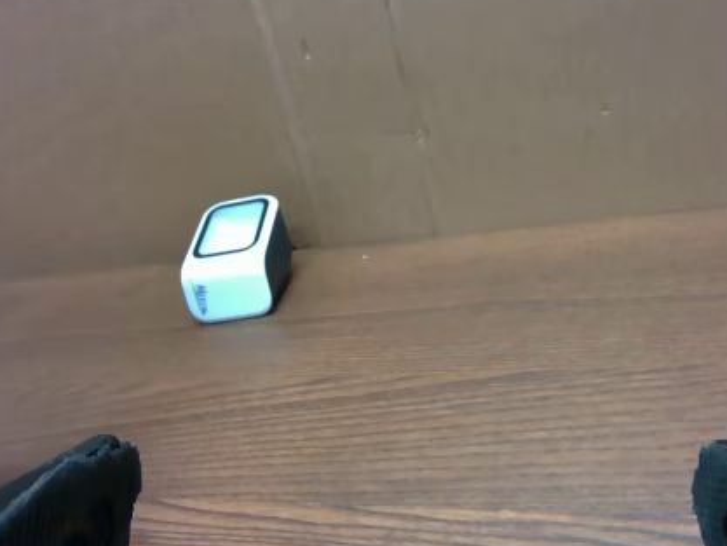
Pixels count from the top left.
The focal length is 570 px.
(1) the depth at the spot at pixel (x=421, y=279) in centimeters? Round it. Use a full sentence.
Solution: The distance between the lens and the spot at pixel (x=421, y=279) is 57 cm.
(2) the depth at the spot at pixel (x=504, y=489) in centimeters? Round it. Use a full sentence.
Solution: The distance between the lens and the spot at pixel (x=504, y=489) is 31 cm.
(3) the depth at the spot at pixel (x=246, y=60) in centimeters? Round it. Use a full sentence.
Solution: The distance between the lens and the spot at pixel (x=246, y=60) is 63 cm.
